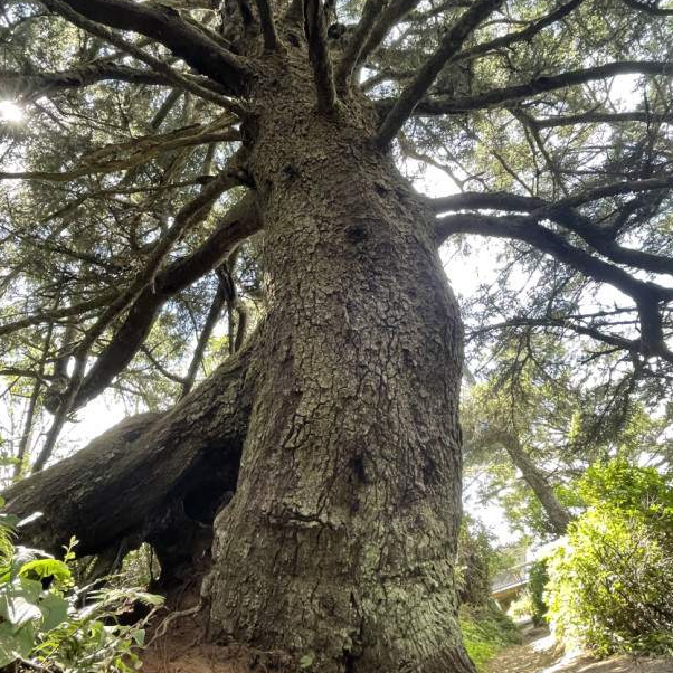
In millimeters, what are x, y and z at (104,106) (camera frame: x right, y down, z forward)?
(-2018, -1999, 4106)

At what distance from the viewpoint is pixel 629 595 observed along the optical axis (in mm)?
3832

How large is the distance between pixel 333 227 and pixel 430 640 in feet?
5.45

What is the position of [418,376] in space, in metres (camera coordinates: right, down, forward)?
(0.33, 0.16, 1.90)

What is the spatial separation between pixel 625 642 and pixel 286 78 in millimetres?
4801

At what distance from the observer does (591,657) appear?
4051 mm

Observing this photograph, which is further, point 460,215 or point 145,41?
point 145,41

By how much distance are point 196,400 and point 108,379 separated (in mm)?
2015

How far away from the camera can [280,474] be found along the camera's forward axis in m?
1.61

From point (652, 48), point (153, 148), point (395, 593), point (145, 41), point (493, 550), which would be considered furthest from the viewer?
point (493, 550)

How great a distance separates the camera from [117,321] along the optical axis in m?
4.94

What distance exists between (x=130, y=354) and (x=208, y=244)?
124 cm

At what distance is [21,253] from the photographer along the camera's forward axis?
3.84 metres

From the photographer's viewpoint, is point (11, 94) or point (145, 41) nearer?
point (11, 94)

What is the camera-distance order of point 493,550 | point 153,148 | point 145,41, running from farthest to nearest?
point 493,550, point 145,41, point 153,148

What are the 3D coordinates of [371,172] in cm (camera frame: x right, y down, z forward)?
(19, -87, 253)

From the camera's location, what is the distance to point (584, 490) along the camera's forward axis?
499 cm

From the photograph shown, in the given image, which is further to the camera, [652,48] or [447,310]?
[652,48]

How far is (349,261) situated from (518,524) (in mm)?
16004

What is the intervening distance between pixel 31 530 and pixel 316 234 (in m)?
1.87

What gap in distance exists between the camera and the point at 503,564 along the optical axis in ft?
44.2

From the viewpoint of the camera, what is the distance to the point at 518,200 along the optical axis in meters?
2.87

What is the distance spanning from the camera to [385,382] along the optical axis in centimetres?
178
